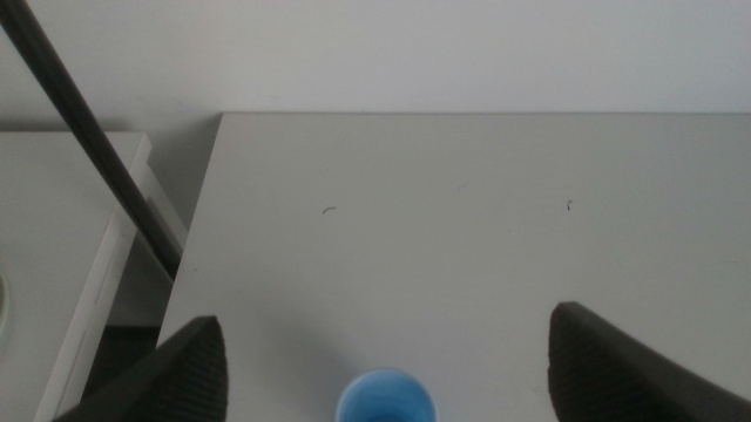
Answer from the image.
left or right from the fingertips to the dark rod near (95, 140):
left
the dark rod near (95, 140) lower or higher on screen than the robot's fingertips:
higher
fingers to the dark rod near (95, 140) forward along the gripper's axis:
32 cm
